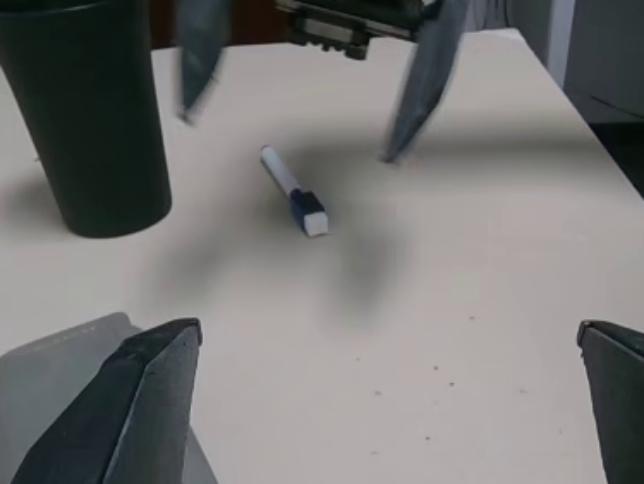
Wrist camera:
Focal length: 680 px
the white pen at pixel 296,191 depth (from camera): 14.9 in
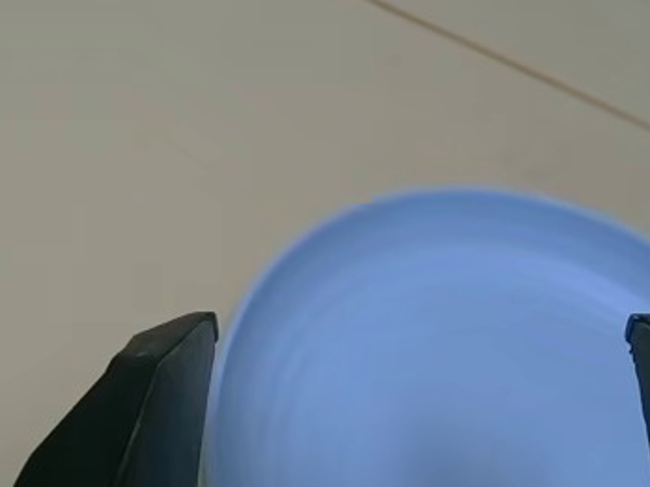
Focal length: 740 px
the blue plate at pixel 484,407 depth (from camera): 8.6 in
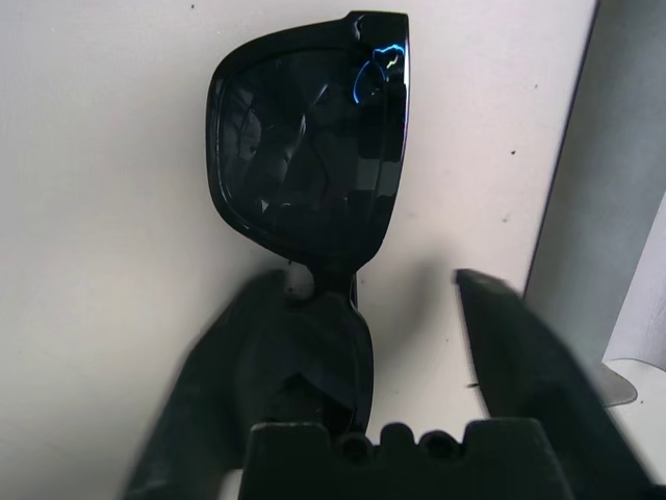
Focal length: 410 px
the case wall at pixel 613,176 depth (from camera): 5.3 in
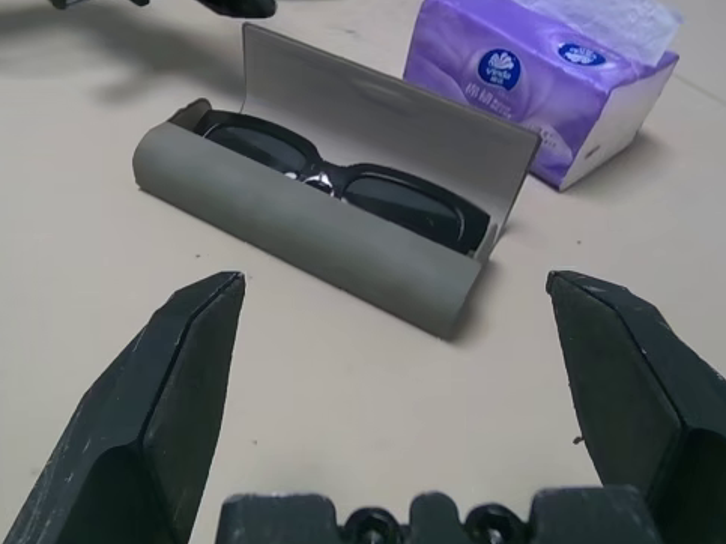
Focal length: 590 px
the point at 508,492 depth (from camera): 7.5 in
